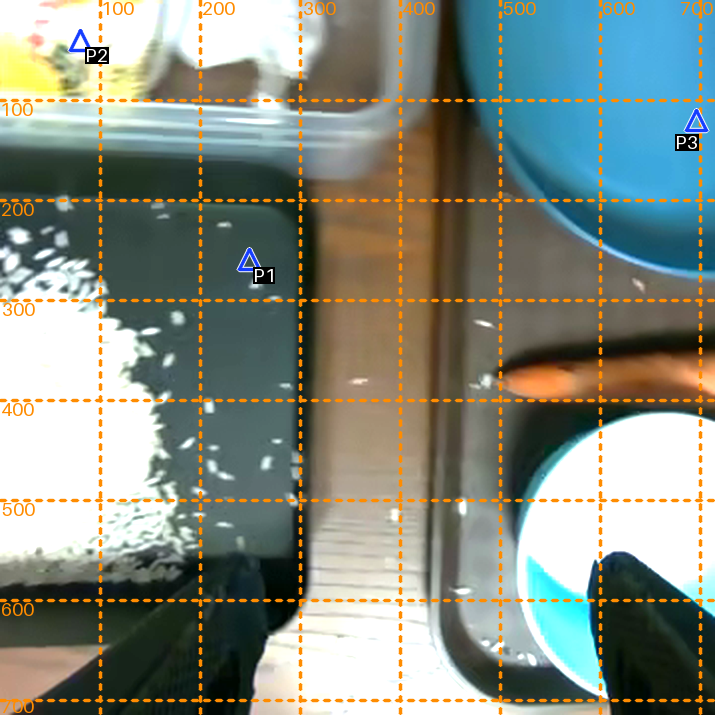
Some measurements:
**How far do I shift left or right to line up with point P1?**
left by 0.075 meters

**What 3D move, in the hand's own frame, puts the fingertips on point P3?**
right by 0.130 meters, up by 0.040 meters, forward by 0.252 meters

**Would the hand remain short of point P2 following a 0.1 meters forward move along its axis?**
yep

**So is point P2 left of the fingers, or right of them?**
left

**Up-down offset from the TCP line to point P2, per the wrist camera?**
up by 0.074 meters

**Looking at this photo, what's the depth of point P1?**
0.282 meters

